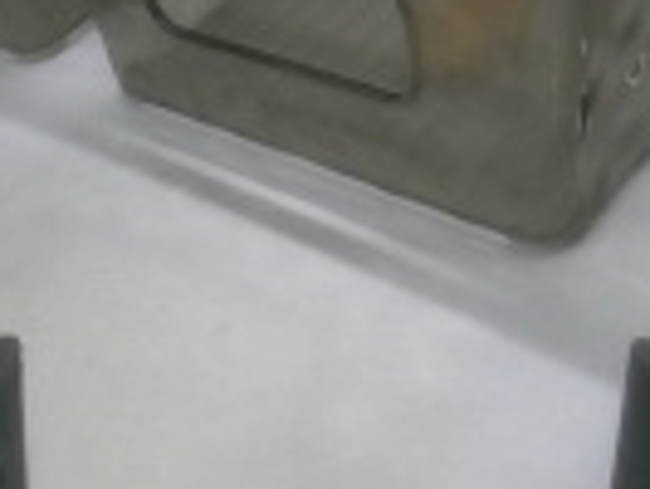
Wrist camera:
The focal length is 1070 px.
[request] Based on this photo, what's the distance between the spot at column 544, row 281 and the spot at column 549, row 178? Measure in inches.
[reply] 0.9
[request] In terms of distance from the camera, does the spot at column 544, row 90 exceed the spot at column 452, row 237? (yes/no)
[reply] no
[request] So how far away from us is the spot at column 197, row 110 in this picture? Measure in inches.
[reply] 11.6
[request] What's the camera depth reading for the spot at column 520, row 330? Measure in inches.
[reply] 9.1
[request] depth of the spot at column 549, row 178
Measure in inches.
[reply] 9.1
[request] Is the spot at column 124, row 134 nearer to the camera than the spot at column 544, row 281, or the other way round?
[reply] spot at column 544, row 281
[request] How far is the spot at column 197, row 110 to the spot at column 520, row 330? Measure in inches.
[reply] 4.5
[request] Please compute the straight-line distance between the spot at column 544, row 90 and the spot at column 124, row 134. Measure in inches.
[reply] 5.3
